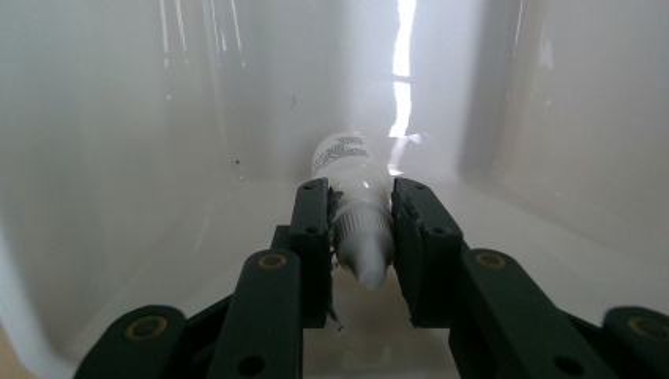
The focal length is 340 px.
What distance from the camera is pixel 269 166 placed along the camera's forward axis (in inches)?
7.23

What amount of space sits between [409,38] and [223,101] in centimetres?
9.7

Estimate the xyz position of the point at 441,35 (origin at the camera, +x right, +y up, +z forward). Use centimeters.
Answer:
(5.3, 7.5, 16.8)

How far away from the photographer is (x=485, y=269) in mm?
69

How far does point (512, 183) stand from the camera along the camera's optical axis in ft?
0.608

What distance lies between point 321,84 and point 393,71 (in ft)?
0.121

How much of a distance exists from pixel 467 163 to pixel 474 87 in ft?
0.133

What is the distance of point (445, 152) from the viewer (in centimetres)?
18.7

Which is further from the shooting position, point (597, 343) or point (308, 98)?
point (308, 98)

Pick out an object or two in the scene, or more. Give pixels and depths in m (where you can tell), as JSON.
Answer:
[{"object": "bin floor", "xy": [523, 237]}, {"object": "small white bottle", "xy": [352, 168], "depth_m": 0.130}]

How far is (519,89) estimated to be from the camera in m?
0.175

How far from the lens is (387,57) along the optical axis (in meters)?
0.170

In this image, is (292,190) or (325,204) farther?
(292,190)

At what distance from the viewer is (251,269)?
0.069 metres

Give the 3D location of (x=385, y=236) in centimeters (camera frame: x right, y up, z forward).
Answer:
(1.4, -1.3, 9.3)

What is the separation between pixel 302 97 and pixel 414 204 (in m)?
0.104

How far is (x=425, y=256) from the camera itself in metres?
0.077
